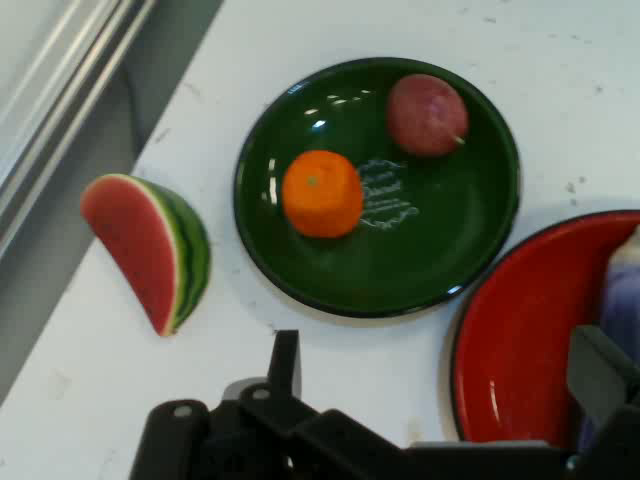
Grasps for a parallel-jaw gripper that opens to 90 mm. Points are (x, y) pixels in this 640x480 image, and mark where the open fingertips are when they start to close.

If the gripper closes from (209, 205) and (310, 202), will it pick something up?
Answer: No

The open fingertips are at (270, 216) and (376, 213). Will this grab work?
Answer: Yes

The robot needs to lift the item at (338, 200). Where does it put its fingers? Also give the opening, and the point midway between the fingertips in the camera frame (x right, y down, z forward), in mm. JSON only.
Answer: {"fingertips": [[274, 219], [372, 179]], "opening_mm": 84, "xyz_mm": [2, -32, 482]}

